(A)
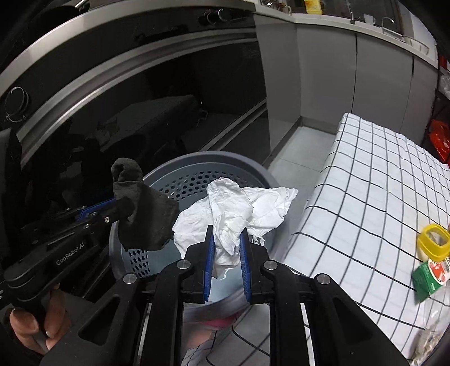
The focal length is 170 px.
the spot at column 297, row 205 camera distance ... 28.2 inches.
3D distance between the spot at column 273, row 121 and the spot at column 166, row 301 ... 31.6 inches.
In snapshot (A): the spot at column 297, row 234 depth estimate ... 7.8 inches.
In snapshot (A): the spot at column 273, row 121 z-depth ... 28.6 inches.
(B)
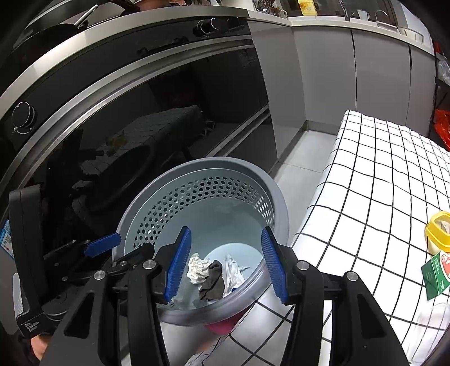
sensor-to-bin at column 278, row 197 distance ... 8.0 inches.
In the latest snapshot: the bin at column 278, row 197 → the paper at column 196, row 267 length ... 11.3 inches.
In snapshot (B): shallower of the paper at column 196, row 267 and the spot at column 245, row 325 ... The spot at column 245, row 325.
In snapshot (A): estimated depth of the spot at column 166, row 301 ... 2.1 inches.
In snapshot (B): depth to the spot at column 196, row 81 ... 13.8 inches.
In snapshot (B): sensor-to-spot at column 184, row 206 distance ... 14.1 inches.
